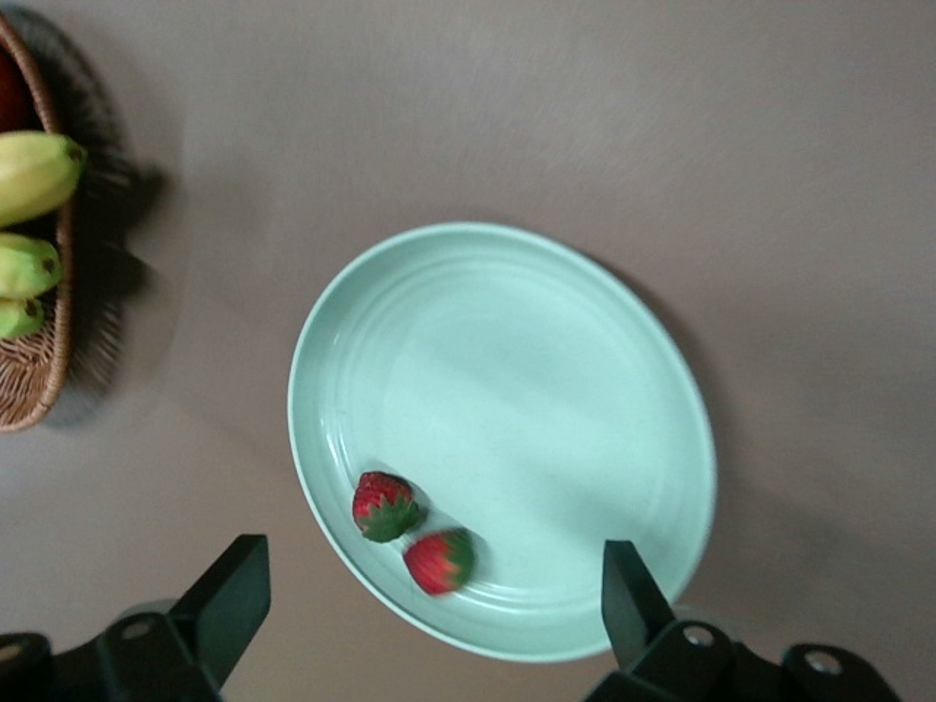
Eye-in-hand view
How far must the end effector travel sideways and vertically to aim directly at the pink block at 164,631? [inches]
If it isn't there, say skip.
skip
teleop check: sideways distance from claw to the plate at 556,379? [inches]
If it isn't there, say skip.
For the plate at 556,379: 1.8 in to the right.
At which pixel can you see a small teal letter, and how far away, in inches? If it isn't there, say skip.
skip
